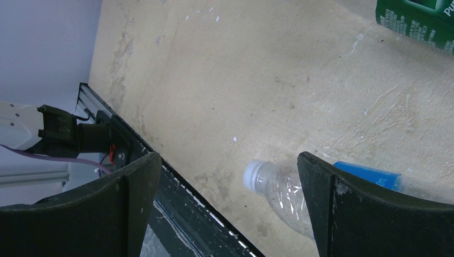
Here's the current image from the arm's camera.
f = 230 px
Operator: Is the blue label at [382, 178] close enough for the gripper's fingertips, given they can travel 20 centimetres at most?
[A] No
[B] Yes
Robot: B
Operator: To put the blue label at [382, 178] where the bottle at [271, 180] is, should it go right or left in the photo?
[A] right
[B] left
Robot: B
